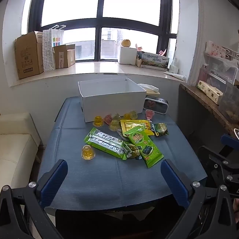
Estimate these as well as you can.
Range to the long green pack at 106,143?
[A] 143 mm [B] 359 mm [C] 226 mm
[B] 359 mm

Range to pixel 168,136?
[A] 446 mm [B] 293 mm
[A] 446 mm

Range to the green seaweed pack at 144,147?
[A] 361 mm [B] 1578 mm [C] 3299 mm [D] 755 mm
[A] 361 mm

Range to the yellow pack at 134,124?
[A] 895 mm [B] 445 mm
[B] 445 mm

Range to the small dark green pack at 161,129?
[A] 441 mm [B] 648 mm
[A] 441 mm

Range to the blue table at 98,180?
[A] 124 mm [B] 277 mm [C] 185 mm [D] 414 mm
[B] 277 mm

